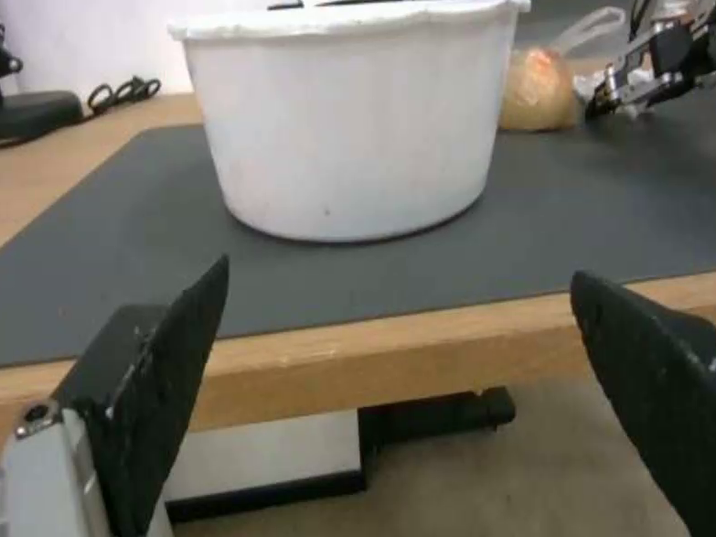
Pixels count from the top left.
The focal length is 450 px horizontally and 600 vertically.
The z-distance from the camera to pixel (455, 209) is 0.293 m.
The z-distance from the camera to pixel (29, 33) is 0.741 m.
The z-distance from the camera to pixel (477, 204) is 0.316 m.
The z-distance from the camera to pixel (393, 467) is 1.164 m.
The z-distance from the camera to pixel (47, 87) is 0.765 m.
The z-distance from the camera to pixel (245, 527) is 1.066 m.
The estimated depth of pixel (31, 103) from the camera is 0.599 m.
